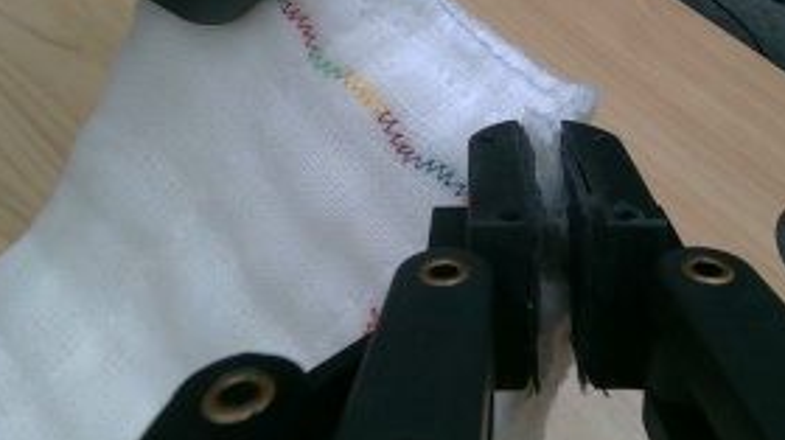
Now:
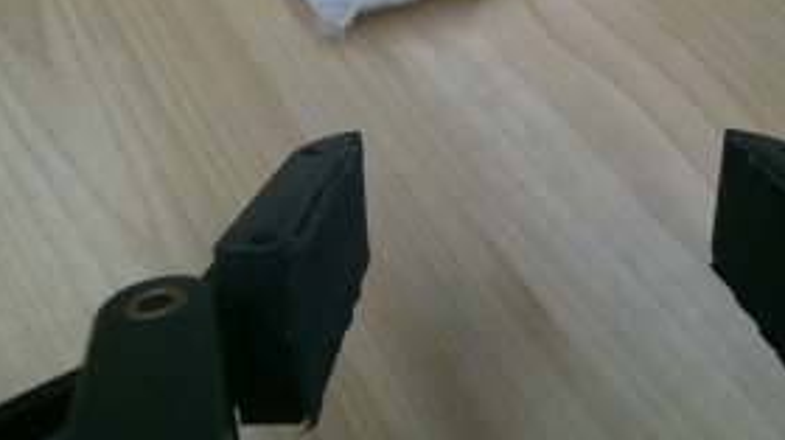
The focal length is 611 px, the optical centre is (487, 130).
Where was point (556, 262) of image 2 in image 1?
out of view
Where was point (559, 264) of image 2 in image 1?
out of view
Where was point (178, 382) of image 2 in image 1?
on the gripper
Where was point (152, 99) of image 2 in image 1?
out of view
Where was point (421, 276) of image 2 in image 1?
out of view
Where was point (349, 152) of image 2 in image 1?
on the gripper
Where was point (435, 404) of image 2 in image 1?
out of view
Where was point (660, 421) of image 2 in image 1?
out of view
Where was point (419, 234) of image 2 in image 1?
out of view
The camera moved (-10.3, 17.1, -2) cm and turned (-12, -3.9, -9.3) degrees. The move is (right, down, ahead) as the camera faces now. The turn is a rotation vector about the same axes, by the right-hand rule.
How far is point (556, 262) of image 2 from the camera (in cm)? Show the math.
Match in image 1: out of view, so can't triangulate
Estimated depth: about 14.1 cm
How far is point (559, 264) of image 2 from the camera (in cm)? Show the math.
Match in image 1: out of view, so can't triangulate
Estimated depth: about 14.1 cm
